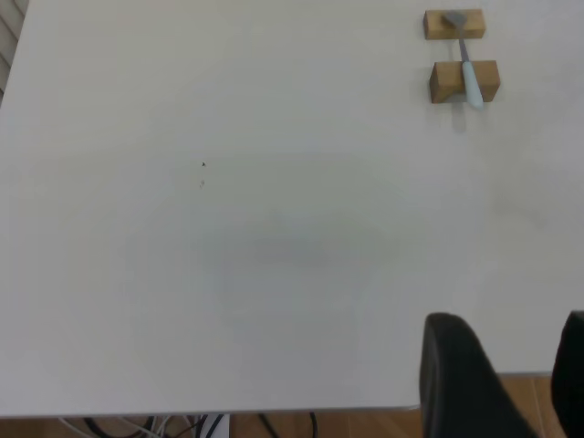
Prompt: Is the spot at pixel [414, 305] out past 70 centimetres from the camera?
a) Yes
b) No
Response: b) No

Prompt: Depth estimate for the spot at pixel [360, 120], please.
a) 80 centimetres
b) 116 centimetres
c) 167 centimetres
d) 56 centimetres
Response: d) 56 centimetres

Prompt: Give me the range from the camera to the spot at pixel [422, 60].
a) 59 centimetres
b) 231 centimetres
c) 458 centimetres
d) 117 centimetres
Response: a) 59 centimetres

